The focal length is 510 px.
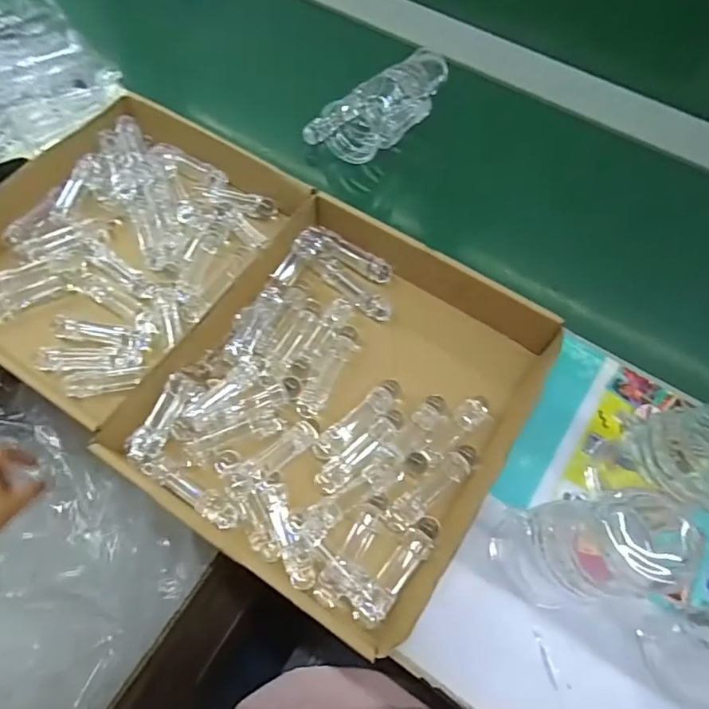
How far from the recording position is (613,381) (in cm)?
48.5

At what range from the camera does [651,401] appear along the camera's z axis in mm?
476

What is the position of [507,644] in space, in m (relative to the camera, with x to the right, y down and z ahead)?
(0.120, 0.227, 0.400)

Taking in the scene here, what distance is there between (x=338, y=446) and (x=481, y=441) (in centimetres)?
12.6

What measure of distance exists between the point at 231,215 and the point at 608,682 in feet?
1.739

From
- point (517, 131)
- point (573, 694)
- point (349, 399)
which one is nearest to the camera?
point (573, 694)

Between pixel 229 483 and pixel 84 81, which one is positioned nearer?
pixel 229 483

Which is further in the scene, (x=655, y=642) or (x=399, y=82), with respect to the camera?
(x=399, y=82)

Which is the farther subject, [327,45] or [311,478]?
[327,45]

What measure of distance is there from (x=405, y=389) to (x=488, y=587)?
18.6cm

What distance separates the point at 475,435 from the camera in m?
0.453

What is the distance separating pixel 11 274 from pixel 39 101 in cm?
20.6

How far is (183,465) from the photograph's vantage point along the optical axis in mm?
433

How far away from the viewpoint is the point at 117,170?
555 mm

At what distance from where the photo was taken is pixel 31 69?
556mm

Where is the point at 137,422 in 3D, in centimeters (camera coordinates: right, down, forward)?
(-18.0, 5.7, 42.5)

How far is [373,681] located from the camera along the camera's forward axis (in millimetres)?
484

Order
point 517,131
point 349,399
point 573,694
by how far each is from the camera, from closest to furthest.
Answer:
point 573,694, point 349,399, point 517,131

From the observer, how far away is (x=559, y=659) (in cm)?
39.0

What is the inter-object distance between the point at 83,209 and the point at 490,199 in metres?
0.780

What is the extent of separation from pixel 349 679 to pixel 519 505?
0.777 feet

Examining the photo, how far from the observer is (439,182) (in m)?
1.103

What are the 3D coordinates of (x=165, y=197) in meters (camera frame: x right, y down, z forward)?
(-0.207, -0.172, 0.559)
